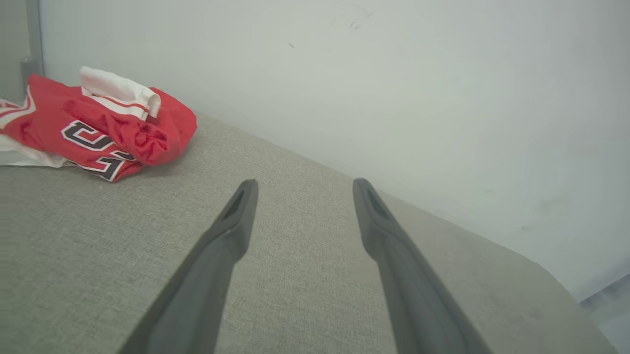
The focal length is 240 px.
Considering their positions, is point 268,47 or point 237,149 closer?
point 237,149

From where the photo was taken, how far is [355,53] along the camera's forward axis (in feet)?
1.763

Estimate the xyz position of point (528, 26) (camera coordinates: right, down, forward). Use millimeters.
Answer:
(457, -307, 486)

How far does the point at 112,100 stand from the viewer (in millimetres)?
276

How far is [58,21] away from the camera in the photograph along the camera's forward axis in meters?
0.548

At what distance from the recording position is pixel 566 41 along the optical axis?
49.1 centimetres

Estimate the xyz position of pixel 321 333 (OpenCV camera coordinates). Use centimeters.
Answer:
(0.6, 14.9, 21.6)

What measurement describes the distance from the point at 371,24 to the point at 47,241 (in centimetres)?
59.9

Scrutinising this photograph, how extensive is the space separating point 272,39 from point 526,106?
62.4cm

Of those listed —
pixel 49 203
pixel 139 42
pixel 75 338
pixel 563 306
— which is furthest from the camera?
pixel 139 42

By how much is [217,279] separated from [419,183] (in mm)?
697

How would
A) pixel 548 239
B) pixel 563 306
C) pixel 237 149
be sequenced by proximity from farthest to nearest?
1. pixel 548 239
2. pixel 563 306
3. pixel 237 149

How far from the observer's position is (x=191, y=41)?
0.550 m

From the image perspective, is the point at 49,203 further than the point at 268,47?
No

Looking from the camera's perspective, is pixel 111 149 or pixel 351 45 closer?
pixel 111 149

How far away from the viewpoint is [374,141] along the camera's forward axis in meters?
0.633

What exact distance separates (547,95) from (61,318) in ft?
2.871

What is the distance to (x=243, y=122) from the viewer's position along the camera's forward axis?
0.633m

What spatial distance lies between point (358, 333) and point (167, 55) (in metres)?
0.681

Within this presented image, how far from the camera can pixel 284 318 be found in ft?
0.697

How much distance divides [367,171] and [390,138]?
11.0cm

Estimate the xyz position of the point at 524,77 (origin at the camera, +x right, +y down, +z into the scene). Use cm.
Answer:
(48.4, -21.4, 53.4)

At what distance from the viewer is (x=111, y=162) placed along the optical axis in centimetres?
24.3
